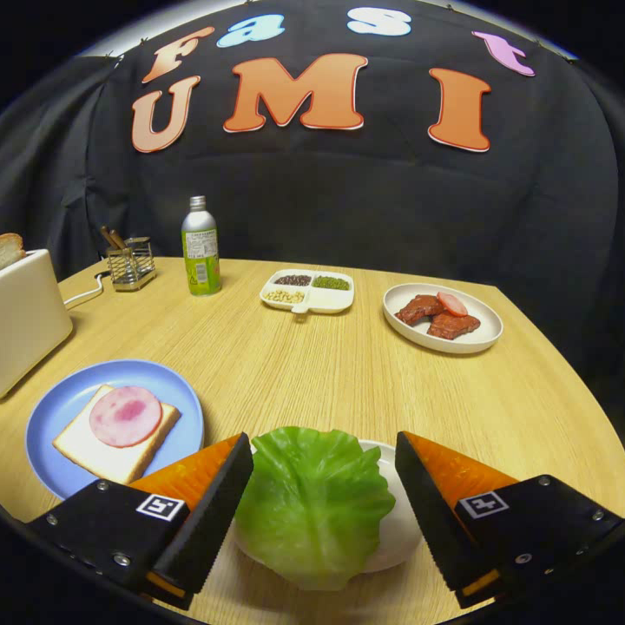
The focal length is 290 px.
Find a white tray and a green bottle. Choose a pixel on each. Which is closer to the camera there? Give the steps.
White tray: at (323, 300), depth ≈ 46.3 cm
Green bottle: at (200, 226), depth ≈ 41.8 cm
Compare the depths: 41.8 < 46.3
Closer to the camera: green bottle
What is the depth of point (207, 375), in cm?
30.3
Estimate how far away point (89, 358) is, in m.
0.293
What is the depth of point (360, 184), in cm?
60.4
